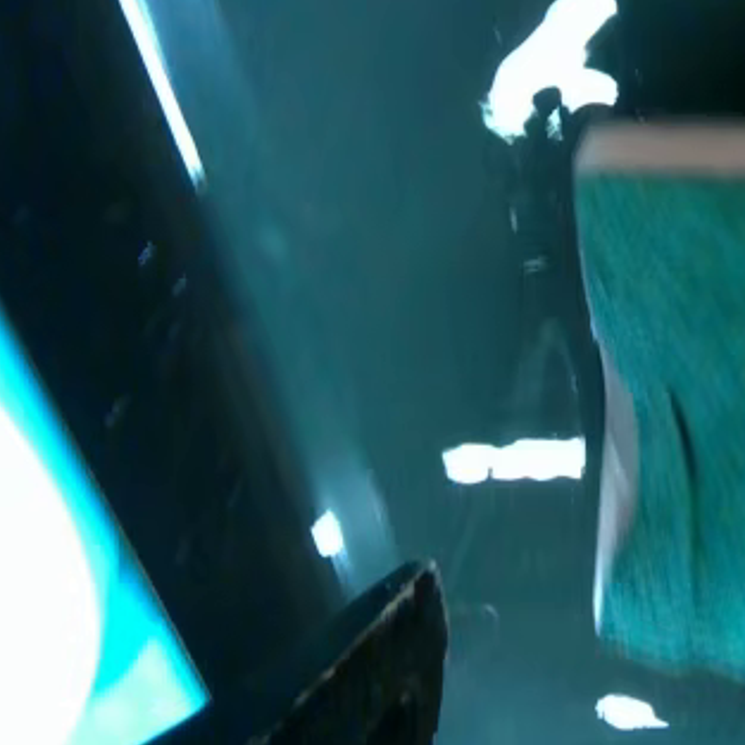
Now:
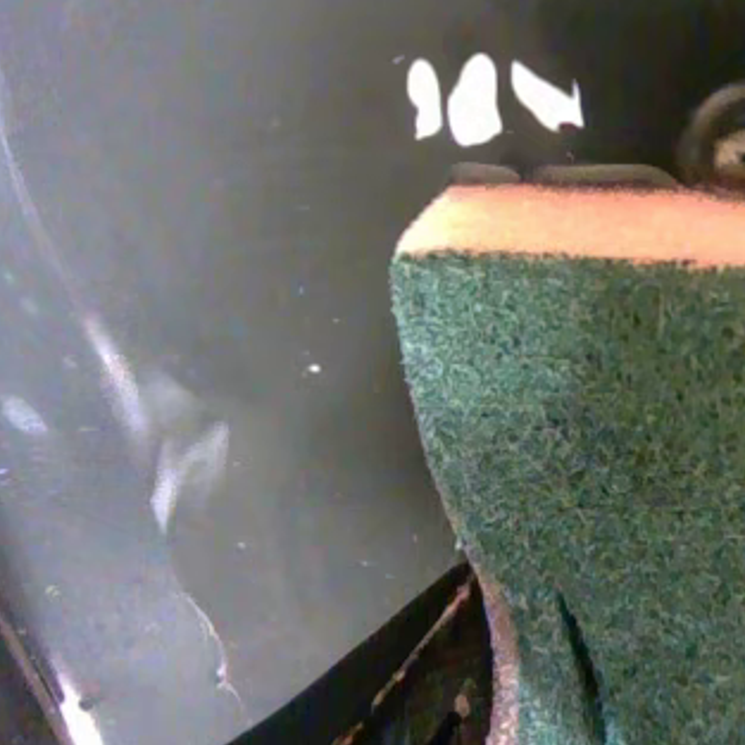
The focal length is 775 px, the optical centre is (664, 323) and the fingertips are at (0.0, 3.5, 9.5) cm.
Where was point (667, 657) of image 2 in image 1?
[740, 422]
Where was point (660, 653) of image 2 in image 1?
[735, 420]
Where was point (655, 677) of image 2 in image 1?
[731, 435]
